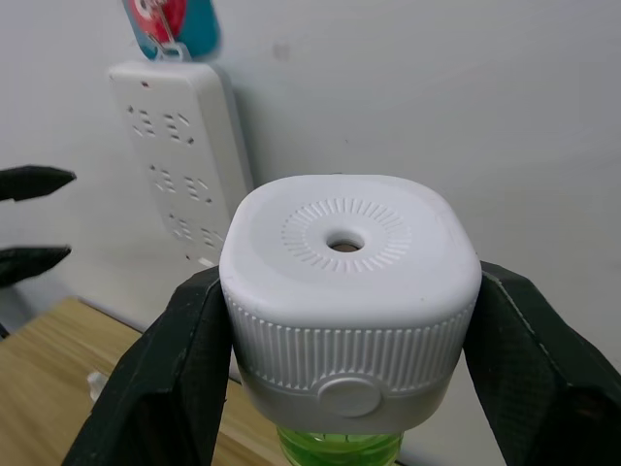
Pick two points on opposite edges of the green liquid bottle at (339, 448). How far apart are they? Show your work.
Physical size ~ 3.3 cm
Edges: (281, 446), (399, 452)
Apparent size = sqrt((399 - 281)**2 + (452 - 446)**2) = 118 px
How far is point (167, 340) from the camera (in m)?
0.07
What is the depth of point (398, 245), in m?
0.09
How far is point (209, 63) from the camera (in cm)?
25.2
